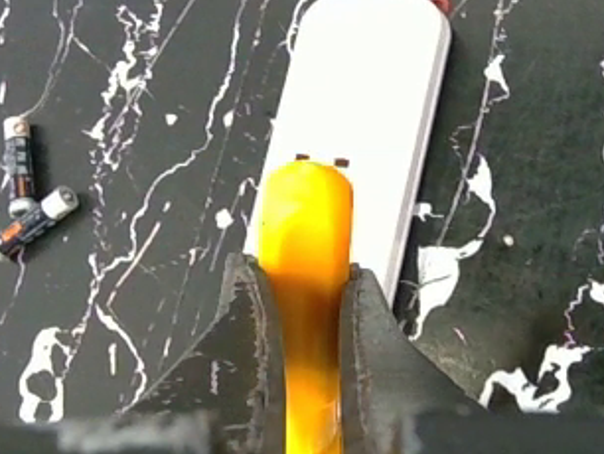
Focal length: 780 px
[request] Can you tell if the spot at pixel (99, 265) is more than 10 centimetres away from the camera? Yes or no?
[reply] Yes.
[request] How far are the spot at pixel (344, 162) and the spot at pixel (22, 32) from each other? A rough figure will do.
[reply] About 20 centimetres.
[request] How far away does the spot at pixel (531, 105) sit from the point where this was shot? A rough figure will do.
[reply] The camera is 22 centimetres from the spot at pixel (531, 105).
